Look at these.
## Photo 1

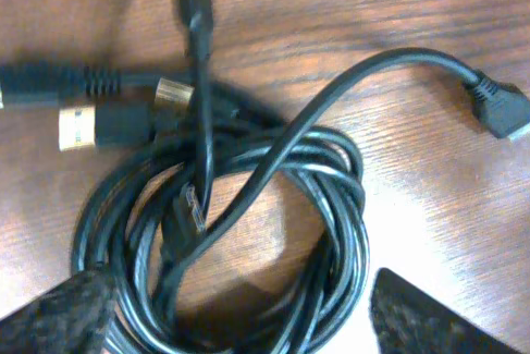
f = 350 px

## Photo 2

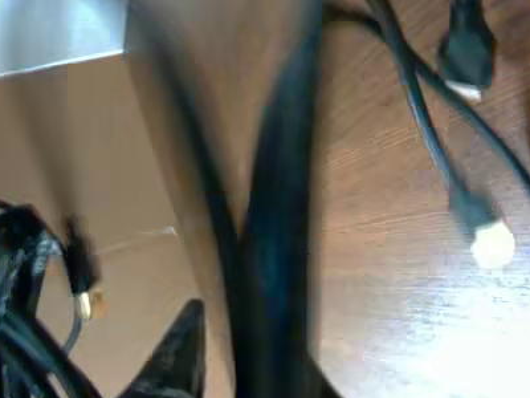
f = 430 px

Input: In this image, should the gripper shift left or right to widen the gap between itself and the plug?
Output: Left
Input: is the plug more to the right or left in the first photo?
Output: Right
